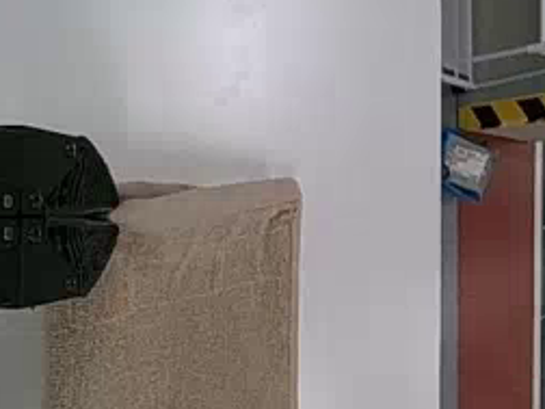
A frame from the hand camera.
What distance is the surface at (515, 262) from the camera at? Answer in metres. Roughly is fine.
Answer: 2.5 meters
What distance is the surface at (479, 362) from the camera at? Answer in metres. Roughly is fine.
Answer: 2.2 meters
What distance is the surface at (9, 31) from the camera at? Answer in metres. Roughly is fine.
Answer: 0.2 meters
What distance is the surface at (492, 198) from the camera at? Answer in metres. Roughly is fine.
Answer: 2.3 meters
